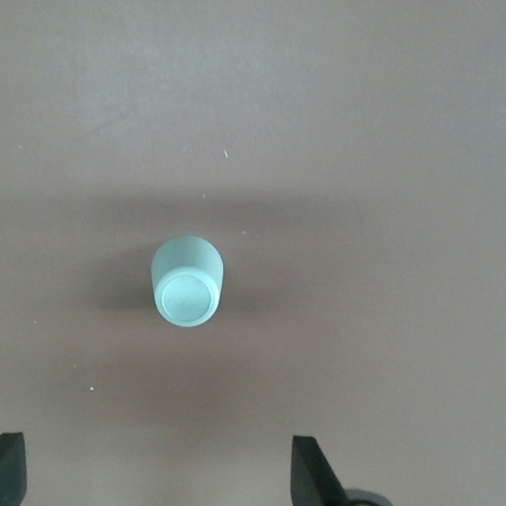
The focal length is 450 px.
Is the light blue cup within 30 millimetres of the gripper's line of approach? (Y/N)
N
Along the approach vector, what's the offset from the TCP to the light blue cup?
242 millimetres from the fingertips.
